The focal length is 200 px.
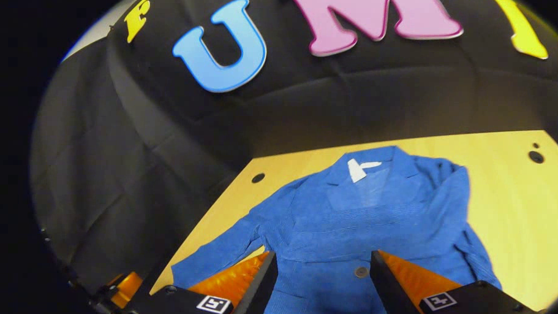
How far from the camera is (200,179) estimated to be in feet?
3.09

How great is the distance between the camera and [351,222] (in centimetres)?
32.8

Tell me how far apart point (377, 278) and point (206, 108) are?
0.76 metres

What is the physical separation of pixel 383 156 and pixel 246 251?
432 mm

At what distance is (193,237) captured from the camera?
1.815 feet

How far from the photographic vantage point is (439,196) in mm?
264

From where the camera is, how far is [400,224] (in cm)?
27.0

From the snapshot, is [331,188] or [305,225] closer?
[305,225]

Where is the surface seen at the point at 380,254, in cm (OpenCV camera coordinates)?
(7.3, 8.1, 11.4)

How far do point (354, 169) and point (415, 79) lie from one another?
12.34 inches

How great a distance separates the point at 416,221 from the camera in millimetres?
256

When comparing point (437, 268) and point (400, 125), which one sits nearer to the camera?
point (437, 268)

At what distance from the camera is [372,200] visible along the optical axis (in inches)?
14.19

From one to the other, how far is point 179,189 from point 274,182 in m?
0.56

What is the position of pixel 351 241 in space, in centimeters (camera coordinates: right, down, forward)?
(12.1, 16.3, 28.9)

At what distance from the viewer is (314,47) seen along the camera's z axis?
0.41 m

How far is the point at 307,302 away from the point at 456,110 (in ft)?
1.97

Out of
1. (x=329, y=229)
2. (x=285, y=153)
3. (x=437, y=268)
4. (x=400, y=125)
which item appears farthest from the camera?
(x=285, y=153)

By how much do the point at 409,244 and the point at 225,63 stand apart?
67.7 cm

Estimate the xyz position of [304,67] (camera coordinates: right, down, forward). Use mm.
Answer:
(56, -267, 464)

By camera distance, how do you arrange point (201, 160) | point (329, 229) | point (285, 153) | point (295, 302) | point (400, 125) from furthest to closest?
point (201, 160) → point (285, 153) → point (400, 125) → point (329, 229) → point (295, 302)

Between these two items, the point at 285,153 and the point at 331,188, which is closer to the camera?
the point at 331,188

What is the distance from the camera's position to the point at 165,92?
0.70 m
